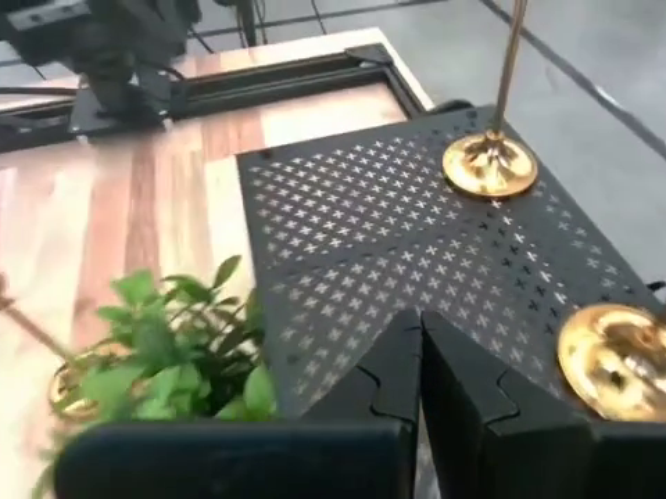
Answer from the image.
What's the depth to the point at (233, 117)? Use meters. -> 0.619 m.
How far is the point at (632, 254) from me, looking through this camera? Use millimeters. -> 1437 mm.
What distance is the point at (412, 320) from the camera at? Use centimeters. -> 9.4 cm.
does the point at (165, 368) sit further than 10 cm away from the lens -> Yes.
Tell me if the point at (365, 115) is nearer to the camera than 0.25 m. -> No.
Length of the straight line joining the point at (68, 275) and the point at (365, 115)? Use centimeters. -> 38.6 cm.
